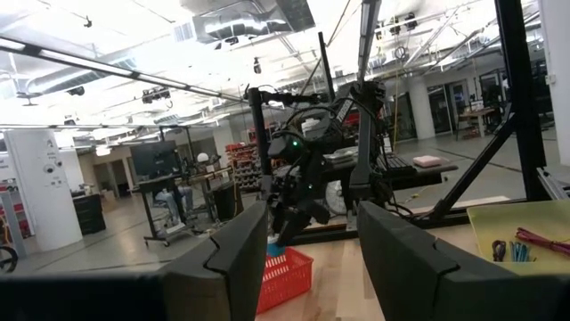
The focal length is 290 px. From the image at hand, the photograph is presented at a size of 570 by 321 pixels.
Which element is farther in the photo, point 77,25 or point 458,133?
point 458,133

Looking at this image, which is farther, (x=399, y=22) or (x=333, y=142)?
(x=399, y=22)

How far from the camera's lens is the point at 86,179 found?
461.9 cm

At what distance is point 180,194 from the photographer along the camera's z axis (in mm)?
3695

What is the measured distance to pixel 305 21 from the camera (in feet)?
11.031

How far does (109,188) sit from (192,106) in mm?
1938

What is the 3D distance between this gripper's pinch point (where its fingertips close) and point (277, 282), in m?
0.451

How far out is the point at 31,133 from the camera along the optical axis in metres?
3.736

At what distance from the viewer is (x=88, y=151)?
4.625m

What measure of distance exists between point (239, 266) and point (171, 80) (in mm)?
4709

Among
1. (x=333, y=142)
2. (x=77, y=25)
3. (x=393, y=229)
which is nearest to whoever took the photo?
(x=393, y=229)

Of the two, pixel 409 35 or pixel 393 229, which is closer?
pixel 393 229

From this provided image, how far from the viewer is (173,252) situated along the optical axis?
294.8 centimetres

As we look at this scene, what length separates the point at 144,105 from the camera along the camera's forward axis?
4.545 meters

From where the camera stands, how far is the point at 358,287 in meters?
0.509

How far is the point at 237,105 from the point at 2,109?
117.37 inches

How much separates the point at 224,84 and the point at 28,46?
7.740 feet

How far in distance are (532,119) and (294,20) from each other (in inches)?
124.68

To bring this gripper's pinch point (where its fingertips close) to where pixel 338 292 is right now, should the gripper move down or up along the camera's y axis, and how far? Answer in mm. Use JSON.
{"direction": "down", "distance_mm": 210}

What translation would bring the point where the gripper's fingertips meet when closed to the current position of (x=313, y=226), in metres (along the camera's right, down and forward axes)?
(0.065, 0.158, 0.708)

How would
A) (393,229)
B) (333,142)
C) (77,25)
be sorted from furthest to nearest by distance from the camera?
(77,25) > (333,142) > (393,229)

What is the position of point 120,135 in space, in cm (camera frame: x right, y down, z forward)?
(-271.0, -45.8, 465.2)

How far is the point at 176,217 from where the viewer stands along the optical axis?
368.2 centimetres

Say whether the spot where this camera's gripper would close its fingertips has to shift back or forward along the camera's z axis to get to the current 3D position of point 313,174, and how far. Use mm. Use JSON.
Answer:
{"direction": "forward", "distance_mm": 454}

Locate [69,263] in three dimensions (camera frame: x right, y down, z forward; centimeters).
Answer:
(-250.9, 115.4, 328.7)

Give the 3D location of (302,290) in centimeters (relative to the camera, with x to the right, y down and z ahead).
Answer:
(2.8, 23.5, 53.4)

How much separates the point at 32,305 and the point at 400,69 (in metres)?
4.749
